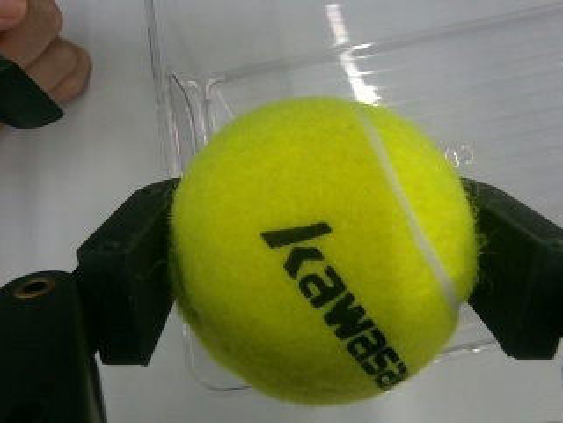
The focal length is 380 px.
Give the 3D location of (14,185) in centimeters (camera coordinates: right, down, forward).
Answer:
(-15.4, -1.5, 22.2)

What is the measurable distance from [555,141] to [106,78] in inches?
10.13

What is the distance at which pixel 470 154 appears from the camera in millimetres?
203

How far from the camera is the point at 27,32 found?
0.177 meters

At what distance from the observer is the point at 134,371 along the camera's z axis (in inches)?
7.62

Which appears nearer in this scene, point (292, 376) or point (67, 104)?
point (292, 376)

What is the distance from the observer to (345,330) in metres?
0.066

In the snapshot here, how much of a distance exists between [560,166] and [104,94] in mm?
258

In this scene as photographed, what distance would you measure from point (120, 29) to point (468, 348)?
0.881ft

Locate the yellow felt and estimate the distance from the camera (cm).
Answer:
(322, 252), 6.3 cm

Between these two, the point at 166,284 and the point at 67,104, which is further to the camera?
the point at 67,104

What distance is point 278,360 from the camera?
0.223 ft

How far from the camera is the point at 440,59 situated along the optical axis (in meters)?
0.214

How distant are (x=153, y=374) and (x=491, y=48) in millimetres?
253

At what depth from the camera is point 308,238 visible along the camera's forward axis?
0.063 meters

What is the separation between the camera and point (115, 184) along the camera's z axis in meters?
0.216

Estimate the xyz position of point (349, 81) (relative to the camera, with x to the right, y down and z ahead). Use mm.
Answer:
(38, -73, 216)

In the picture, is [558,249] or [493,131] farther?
[493,131]
